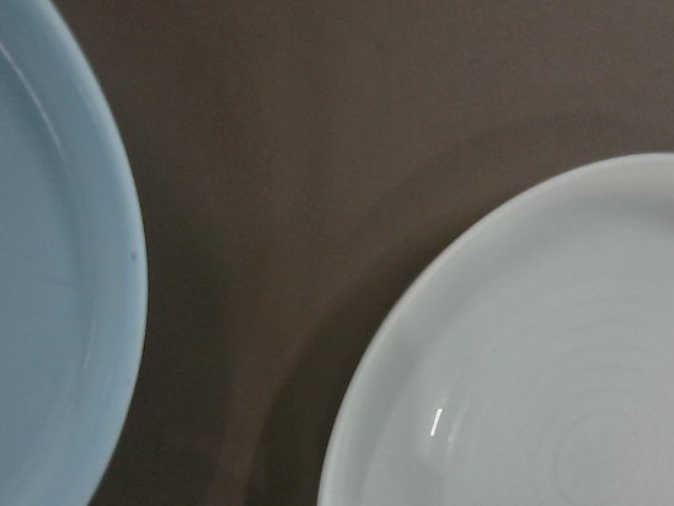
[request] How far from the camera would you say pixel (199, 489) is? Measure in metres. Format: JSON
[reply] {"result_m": 0.144}
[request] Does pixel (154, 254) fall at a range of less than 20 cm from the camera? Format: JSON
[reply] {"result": true}
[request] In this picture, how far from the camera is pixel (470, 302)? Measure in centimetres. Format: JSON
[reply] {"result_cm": 14.9}
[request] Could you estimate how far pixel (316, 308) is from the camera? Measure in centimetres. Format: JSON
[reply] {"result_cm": 14.7}
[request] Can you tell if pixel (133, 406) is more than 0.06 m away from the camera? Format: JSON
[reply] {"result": true}
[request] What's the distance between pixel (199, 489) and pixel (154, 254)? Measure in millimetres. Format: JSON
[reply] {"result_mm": 60}
